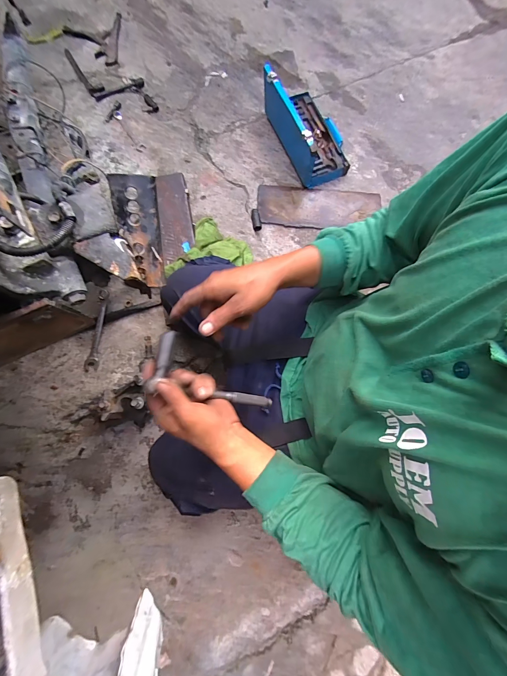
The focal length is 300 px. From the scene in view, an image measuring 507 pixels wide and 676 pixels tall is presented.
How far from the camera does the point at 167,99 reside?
102.3cm

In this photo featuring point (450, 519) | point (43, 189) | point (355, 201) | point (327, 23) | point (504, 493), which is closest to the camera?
point (504, 493)

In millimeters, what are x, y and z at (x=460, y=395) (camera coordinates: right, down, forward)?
(145, 39, 207)

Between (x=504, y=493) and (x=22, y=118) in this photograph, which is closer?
(x=504, y=493)

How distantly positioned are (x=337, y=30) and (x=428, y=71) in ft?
1.343

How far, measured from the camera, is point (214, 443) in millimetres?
385

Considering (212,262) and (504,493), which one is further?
(212,262)

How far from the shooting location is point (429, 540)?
0.221 m

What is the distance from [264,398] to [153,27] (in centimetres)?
154.5

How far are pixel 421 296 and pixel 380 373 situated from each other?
3.83 inches

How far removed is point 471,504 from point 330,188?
97.3 centimetres

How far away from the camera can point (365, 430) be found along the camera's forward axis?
295 mm

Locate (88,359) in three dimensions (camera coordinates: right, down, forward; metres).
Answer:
(-0.430, 0.051, 0.799)

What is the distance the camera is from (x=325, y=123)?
999 millimetres

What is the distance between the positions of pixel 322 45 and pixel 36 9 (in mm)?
1205

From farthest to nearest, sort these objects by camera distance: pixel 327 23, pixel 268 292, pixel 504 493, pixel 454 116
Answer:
pixel 327 23
pixel 454 116
pixel 268 292
pixel 504 493

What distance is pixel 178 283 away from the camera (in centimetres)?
62.5

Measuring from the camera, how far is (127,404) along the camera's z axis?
2.416 ft

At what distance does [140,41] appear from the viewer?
110.0 centimetres

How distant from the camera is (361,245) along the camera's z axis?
395mm

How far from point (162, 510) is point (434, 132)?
1502 mm

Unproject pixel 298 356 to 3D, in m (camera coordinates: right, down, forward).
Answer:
(0.078, 0.029, 0.510)
